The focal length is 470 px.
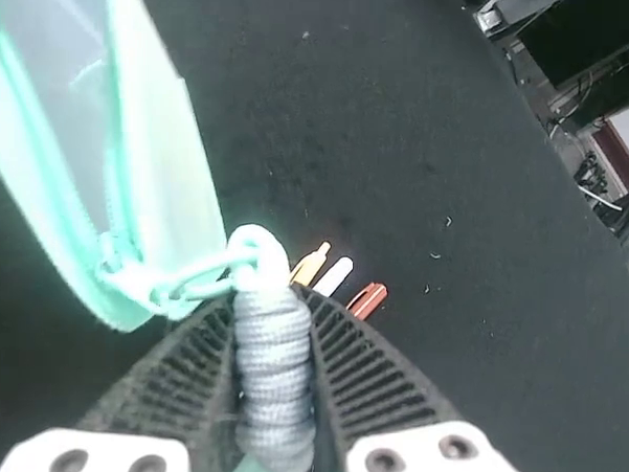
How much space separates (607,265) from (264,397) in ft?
1.485

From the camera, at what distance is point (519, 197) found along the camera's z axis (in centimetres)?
43.1

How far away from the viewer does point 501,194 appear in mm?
423

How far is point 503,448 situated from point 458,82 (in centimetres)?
31.0

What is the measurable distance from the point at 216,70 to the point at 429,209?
0.198m

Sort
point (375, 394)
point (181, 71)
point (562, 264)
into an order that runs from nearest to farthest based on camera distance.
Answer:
point (375, 394), point (181, 71), point (562, 264)

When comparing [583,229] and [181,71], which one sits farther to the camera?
[583,229]

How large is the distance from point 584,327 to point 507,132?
188 millimetres

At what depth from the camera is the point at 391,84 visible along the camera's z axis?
40.4 centimetres

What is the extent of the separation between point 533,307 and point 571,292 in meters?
0.050

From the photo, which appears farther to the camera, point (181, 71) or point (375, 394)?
point (181, 71)

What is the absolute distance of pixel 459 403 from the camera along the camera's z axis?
361mm

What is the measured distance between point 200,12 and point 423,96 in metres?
0.196

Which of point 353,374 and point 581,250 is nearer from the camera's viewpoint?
point 353,374

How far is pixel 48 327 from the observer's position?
267 millimetres

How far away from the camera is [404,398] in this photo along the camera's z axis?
8.9 cm

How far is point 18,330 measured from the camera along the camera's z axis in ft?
0.856

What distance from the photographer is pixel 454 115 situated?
42.3 cm

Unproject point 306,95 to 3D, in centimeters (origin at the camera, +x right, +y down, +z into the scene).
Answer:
(-0.7, -11.0, 36.9)

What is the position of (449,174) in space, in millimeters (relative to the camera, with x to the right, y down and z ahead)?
(115, -53, 406)

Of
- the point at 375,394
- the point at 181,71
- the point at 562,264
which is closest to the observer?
the point at 375,394

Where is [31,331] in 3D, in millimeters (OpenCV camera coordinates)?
(-156, 52, 264)

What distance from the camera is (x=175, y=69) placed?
331 millimetres
